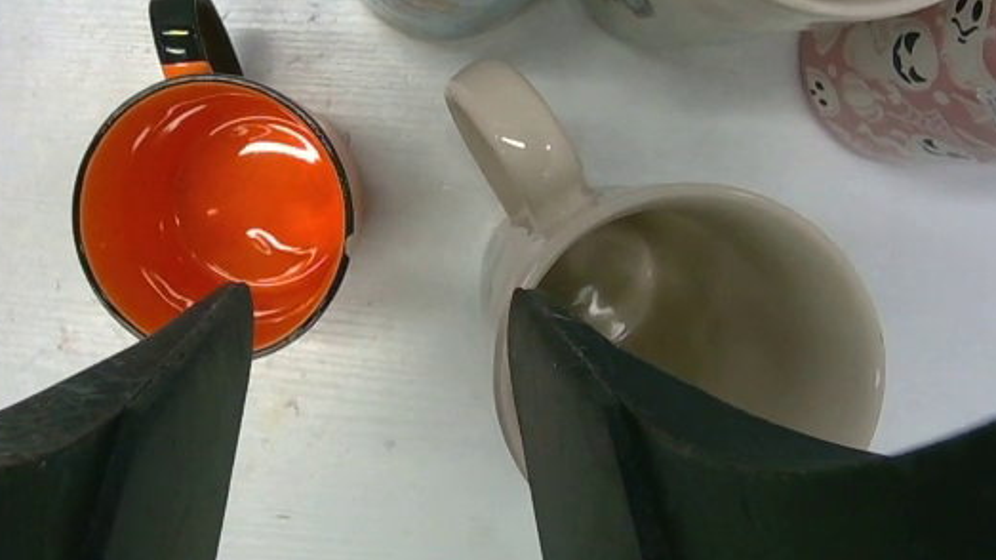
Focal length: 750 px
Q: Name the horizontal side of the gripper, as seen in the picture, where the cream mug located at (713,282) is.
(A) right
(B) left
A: A
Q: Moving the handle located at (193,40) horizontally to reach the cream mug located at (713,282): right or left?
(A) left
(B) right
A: B
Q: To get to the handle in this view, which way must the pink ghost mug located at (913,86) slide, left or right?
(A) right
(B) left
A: B
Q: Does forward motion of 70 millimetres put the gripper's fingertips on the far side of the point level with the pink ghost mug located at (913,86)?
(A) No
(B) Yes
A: A
